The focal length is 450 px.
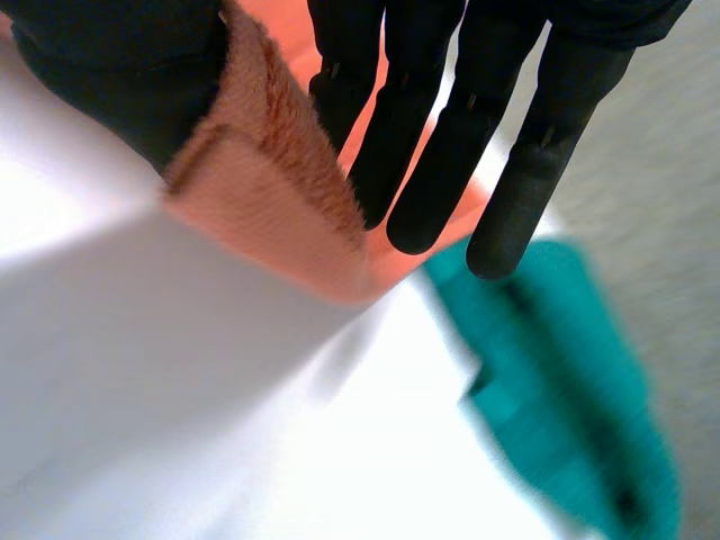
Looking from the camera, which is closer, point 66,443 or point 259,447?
point 66,443

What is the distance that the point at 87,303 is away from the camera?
0.144m

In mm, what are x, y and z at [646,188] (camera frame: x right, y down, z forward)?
(358, -96, 541)

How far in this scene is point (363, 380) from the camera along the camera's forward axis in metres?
0.210

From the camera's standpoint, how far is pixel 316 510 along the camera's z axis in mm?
163

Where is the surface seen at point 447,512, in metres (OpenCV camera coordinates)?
(0.043, 0.115, 0.206)

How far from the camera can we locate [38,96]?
0.549ft

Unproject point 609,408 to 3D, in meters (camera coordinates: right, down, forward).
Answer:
(0.130, 0.073, 0.226)

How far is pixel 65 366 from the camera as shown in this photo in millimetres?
132

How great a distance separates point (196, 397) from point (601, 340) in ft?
0.687

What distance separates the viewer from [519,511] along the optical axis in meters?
0.242

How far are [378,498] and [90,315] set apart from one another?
5.20 inches

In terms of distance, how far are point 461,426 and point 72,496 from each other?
0.607ft

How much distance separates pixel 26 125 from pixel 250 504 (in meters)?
0.156

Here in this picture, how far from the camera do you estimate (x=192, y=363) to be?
0.159 m

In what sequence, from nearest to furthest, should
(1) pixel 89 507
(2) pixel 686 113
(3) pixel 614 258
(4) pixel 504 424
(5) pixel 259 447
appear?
(1) pixel 89 507, (5) pixel 259 447, (4) pixel 504 424, (2) pixel 686 113, (3) pixel 614 258

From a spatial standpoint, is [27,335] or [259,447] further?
[259,447]

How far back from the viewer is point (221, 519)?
0.140 m

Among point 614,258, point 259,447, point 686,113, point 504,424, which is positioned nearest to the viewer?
point 259,447

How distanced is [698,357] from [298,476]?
0.644m

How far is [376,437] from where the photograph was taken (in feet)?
0.653

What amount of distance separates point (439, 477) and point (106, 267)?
17.4cm
